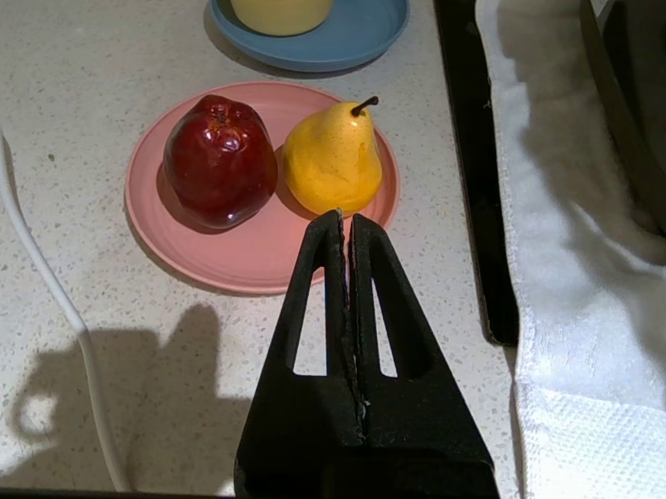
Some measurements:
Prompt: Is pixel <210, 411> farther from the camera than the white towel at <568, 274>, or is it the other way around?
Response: The white towel at <568, 274>

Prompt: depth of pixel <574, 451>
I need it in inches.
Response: About 12.1 in

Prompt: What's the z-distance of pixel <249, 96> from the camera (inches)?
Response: About 17.1 in

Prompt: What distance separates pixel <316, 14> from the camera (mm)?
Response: About 488 mm

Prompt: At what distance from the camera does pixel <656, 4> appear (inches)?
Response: About 14.0 in

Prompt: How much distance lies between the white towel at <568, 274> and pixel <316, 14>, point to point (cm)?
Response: About 34.0 cm

